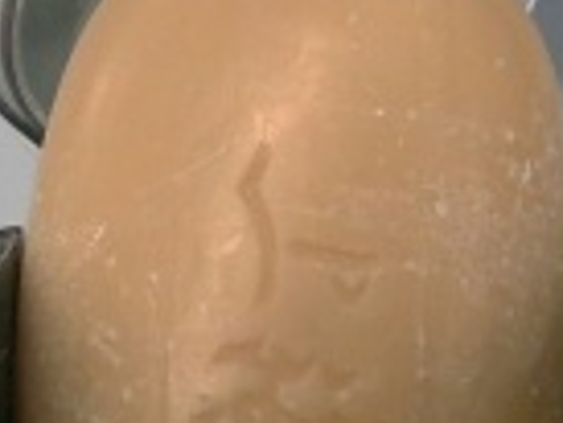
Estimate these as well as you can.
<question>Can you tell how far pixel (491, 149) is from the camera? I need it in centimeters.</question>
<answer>8.8</answer>
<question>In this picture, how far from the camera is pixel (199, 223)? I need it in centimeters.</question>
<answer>8.2</answer>
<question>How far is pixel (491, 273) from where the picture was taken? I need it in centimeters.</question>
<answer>8.5</answer>
